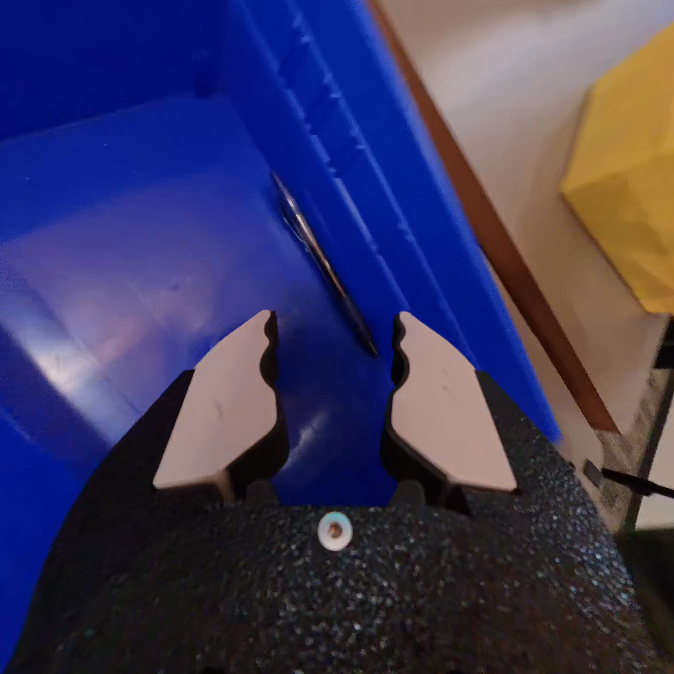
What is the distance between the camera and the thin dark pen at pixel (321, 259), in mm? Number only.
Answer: 189
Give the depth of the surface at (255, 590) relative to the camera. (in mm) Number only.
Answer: 42
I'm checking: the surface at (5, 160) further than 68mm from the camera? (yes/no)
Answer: Yes.
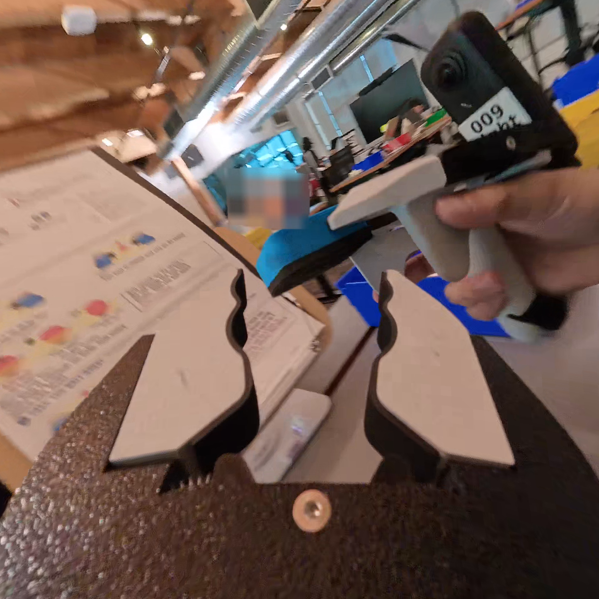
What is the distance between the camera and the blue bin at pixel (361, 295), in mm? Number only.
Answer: 506
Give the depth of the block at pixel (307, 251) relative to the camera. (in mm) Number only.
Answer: 139
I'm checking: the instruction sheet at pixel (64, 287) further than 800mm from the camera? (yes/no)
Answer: No.
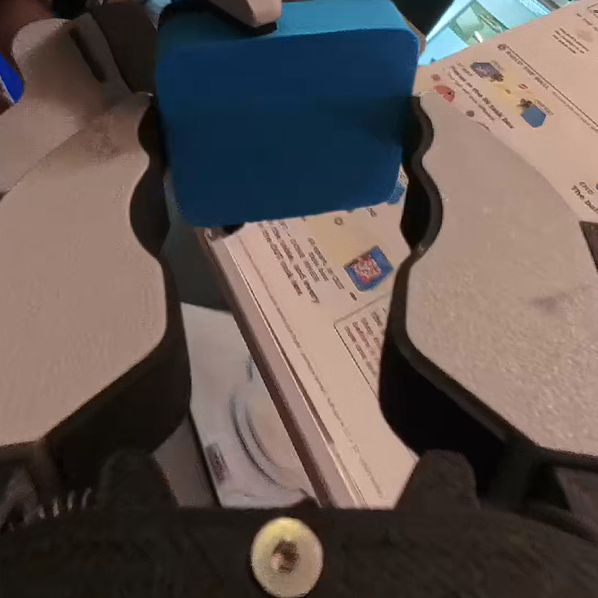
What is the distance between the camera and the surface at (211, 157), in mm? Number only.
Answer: 120
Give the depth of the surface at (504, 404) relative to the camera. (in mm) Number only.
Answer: 72
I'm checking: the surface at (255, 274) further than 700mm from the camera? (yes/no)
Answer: No.
